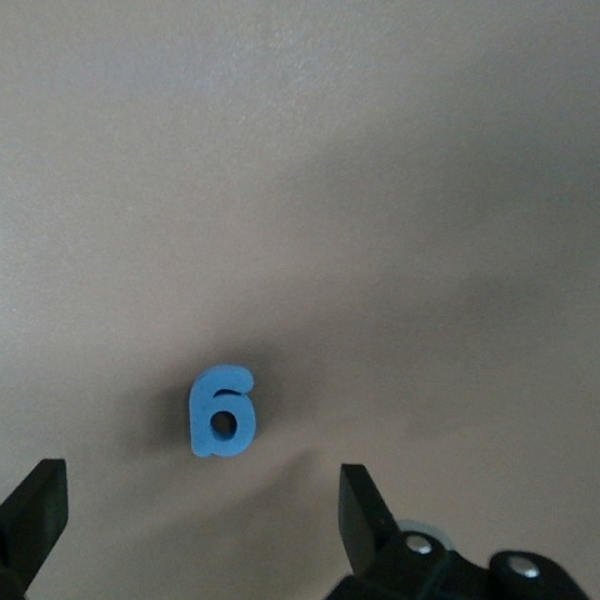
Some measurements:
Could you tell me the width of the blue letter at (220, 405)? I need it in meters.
0.022 meters
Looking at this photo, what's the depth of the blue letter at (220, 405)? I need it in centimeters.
17.2 centimeters
